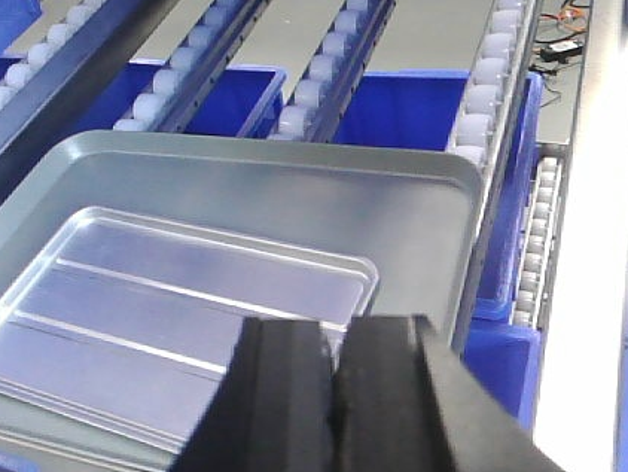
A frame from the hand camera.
### Seen from the camera, which is farther off, point (42, 116) or point (375, 386)?
point (42, 116)

### Range to point (575, 154)?
45.5 cm

### How far into the scene is point (564, 459), counting from the camera?
34.8 cm

### How far does the camera sit from point (6, 344)?
45.8 cm

### Between point (307, 227) and point (363, 124), which is further from where the shot was taken?
point (363, 124)

### how far point (363, 124) from point (564, 459)
97.5 cm

